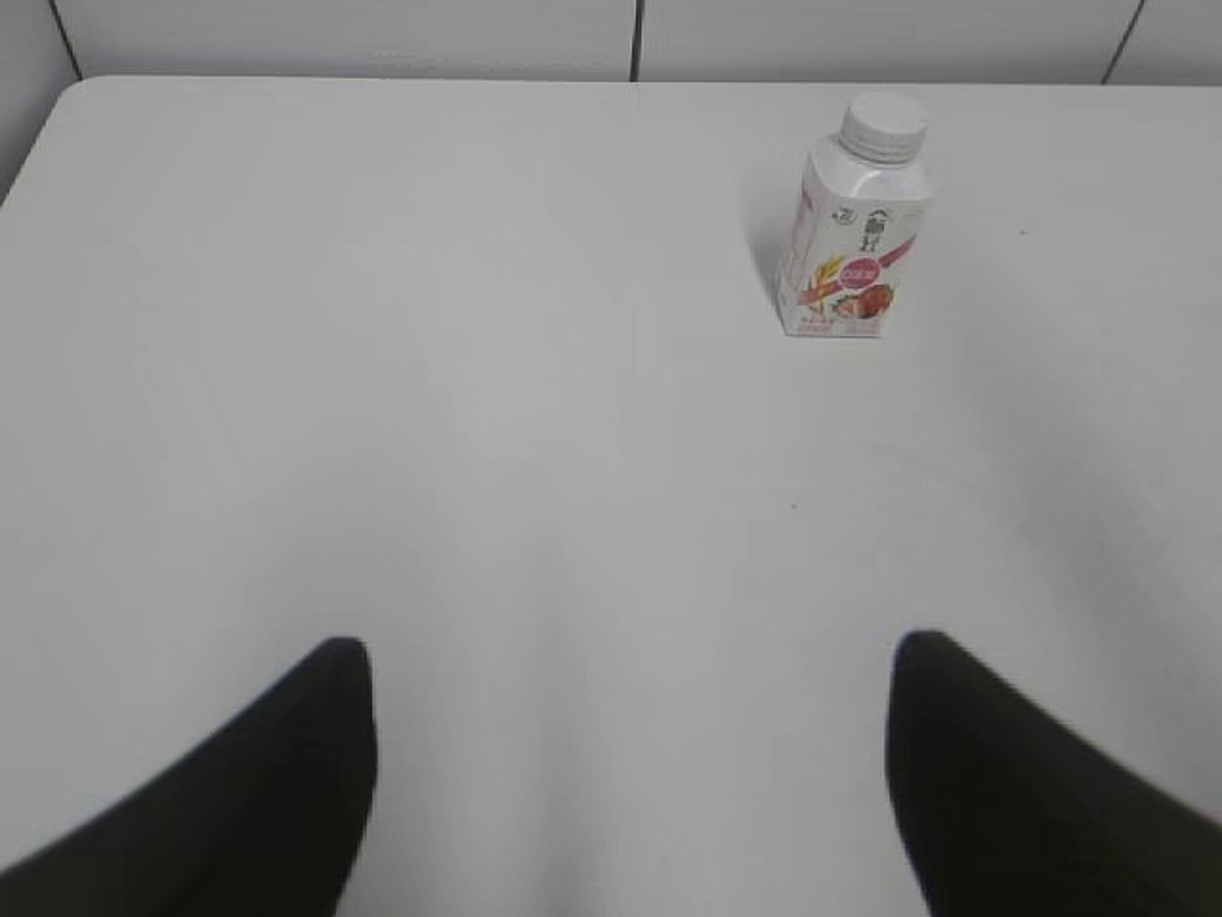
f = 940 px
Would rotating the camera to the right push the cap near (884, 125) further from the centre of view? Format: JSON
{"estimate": "no"}
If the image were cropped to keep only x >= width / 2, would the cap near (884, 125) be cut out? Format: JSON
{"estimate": "no"}
